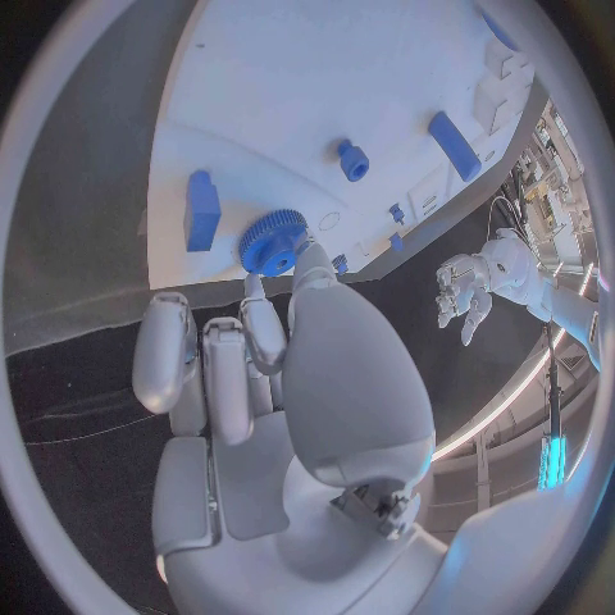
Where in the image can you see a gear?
(270,238)
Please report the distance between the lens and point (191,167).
0.056 m
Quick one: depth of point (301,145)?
0.064 m
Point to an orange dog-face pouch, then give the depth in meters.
I don't see an orange dog-face pouch.
